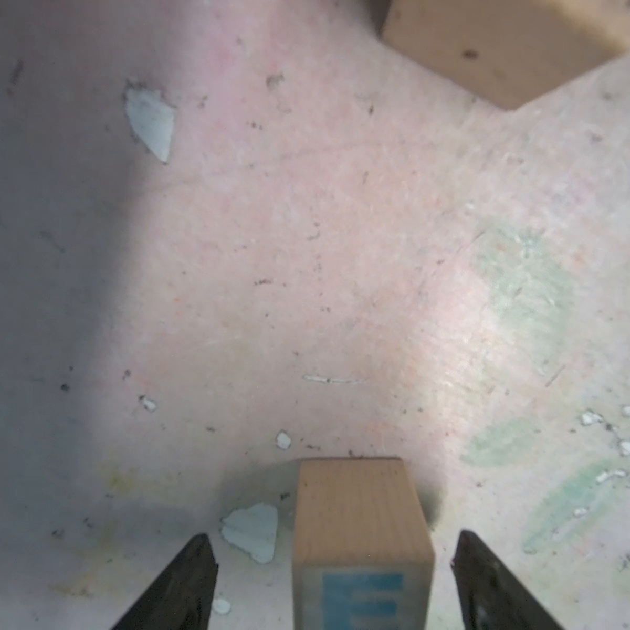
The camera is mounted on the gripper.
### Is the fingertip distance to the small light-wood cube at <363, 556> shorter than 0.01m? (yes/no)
no

